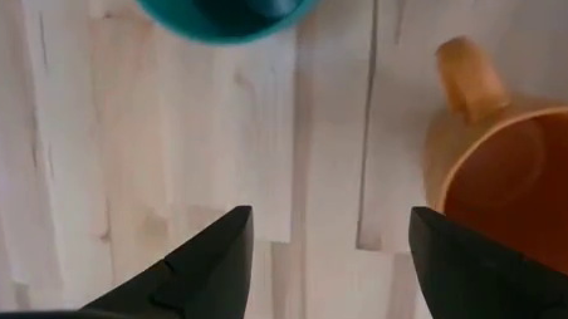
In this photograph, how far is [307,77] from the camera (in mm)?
245

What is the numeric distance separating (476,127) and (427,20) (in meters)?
0.097

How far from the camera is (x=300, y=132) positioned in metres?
0.255

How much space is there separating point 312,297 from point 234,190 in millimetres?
93

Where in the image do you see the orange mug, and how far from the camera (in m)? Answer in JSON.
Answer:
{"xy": [557, 196], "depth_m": 0.205}

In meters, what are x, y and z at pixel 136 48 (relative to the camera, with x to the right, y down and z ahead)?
(-0.092, -0.070, 0.259)

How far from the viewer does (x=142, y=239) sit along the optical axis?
0.298 meters

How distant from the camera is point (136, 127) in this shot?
0.901ft

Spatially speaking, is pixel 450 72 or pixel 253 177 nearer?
pixel 450 72

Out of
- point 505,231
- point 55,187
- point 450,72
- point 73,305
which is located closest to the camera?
point 450,72

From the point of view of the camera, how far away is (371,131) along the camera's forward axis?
9.71 inches

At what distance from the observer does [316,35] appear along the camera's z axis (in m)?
0.237

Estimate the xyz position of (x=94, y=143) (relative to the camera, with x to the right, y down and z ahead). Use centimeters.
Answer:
(-12.8, -1.1, 28.4)

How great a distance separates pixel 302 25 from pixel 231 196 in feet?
0.389

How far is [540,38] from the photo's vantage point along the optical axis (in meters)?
0.215

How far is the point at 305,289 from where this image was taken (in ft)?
0.935

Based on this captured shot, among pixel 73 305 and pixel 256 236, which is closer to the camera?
pixel 256 236

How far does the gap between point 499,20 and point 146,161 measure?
0.764ft
